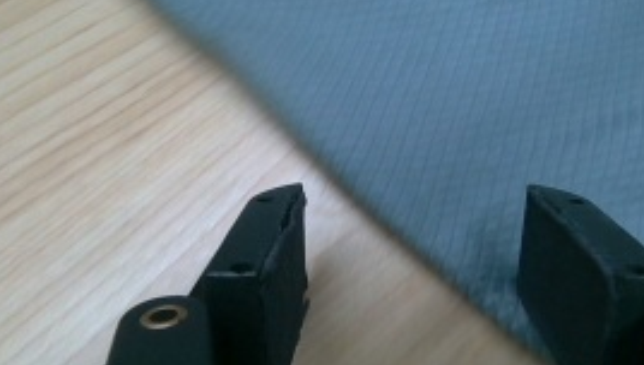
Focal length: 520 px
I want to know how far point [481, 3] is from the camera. Point [481, 3] lies at roughly 0.136 metres from the camera.
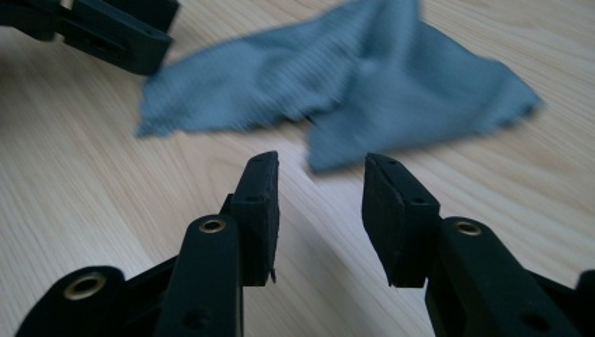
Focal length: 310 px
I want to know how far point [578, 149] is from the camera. Point [578, 149] lies at roughly 0.155 metres from the camera.
